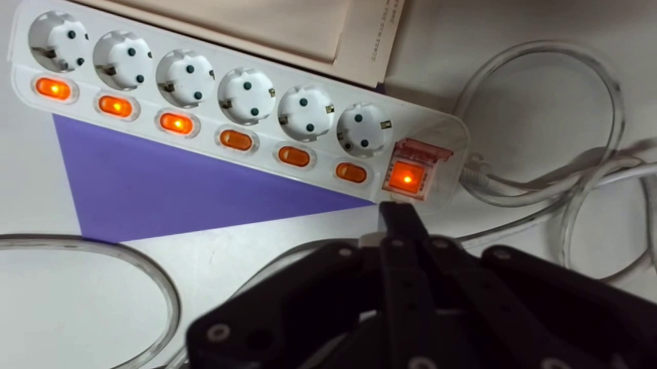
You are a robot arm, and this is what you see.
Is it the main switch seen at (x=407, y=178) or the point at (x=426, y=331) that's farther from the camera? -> The main switch seen at (x=407, y=178).
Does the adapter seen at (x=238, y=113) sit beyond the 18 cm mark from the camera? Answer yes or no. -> Yes.
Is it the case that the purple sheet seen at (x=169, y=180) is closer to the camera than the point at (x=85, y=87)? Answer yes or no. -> No.
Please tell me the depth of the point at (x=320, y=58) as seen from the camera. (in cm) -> 28.6 cm.
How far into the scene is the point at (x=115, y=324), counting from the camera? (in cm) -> 31.7 cm.
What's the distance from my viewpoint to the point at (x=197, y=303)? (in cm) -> 31.8 cm.
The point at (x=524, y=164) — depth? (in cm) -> 31.0 cm.
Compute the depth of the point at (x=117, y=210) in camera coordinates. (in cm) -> 30.3 cm.
